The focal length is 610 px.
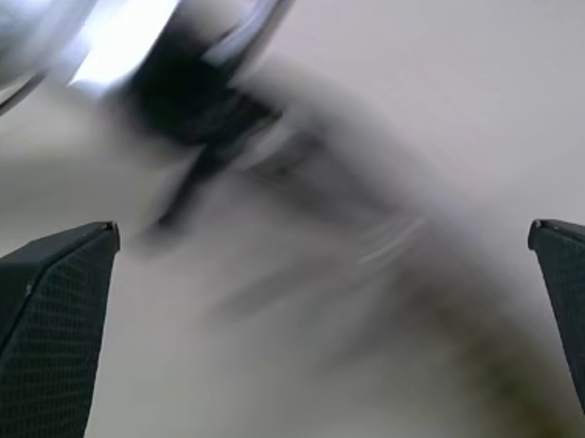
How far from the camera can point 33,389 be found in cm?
6.7

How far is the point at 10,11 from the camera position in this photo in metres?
0.23

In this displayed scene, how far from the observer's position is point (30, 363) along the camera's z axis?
67 mm

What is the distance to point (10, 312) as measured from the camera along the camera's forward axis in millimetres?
66

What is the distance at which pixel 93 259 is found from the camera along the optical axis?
89mm

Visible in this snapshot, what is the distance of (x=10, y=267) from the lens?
7.4cm

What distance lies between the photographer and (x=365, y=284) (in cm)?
28.2
